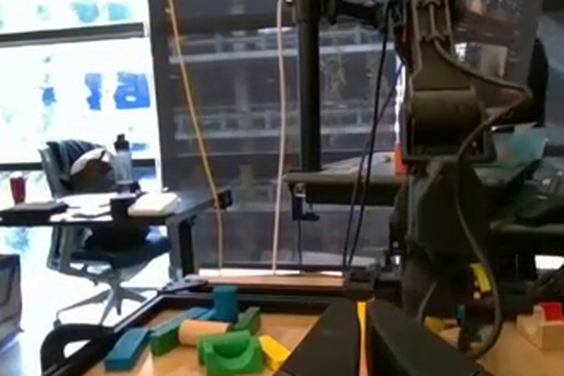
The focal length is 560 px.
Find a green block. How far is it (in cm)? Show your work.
Location: (229, 352)
Endpoints: (201, 358), (260, 350)
Apparent size = sqrt((260 - 201)^2 + (358 - 350)^2) = 60 px
Physical size: about 6.3 cm
Distance = focal length * physical size / apparent size = 560 * 6.3 / 60 = 58.8 cm
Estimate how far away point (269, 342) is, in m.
0.626
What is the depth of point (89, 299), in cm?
320.8
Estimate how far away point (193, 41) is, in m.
3.416
